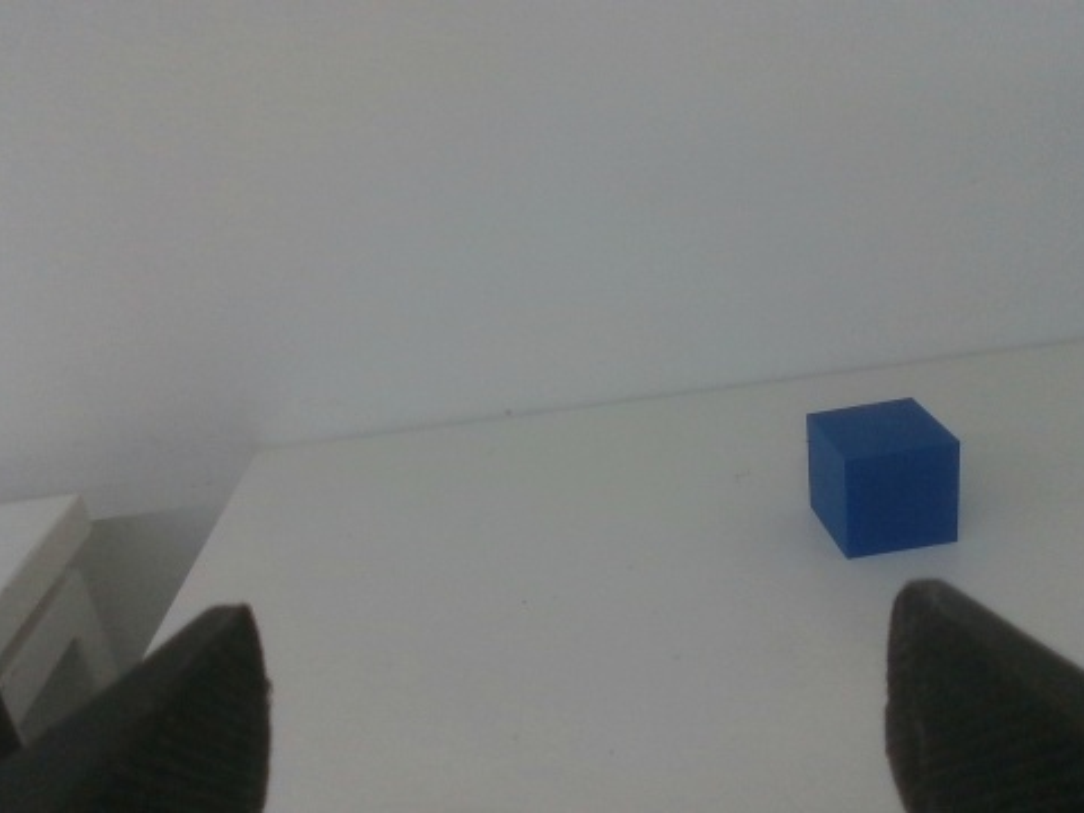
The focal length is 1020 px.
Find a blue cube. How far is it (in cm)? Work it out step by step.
Pixel: (881, 448)
Edges: (811, 488), (958, 465)
Apparent size = √((958 - 811)² + (488 - 465)²) = 149 px
True size ≈ 6.3 cm
Distance from the camera = focal length · true size / apparent size = 1020 · 6.3 / 149 = 43.1 cm
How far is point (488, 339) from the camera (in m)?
0.611
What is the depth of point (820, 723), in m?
0.353
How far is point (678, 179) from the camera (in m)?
0.579
